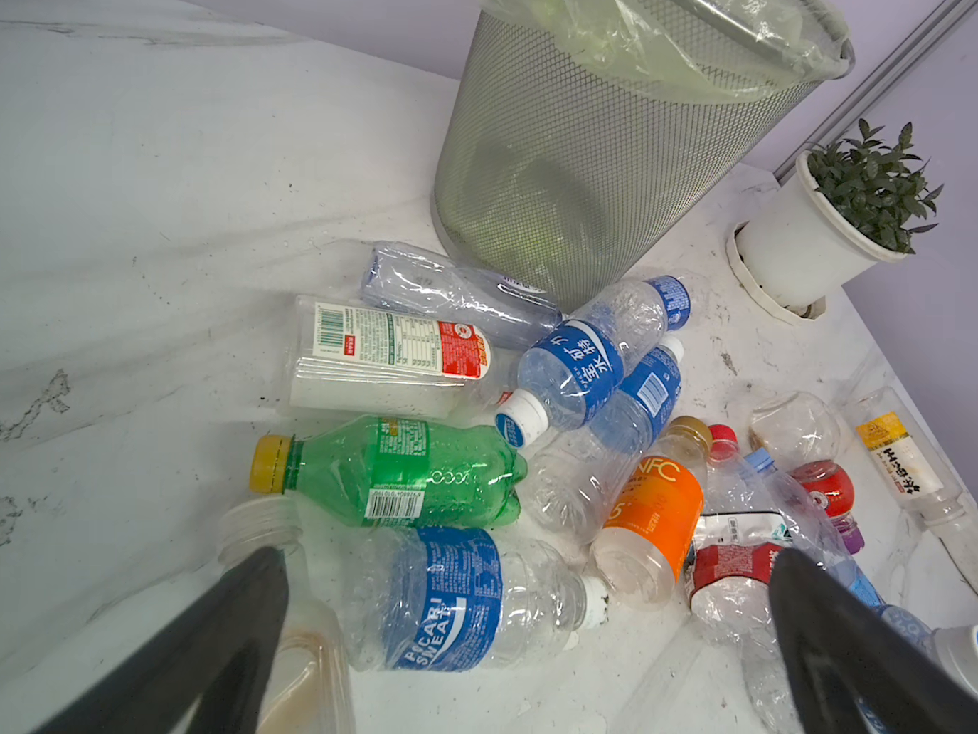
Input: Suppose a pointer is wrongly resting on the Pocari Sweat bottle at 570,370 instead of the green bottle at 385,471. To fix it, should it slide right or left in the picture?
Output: Left
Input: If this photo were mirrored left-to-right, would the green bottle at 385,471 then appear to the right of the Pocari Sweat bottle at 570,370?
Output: Yes
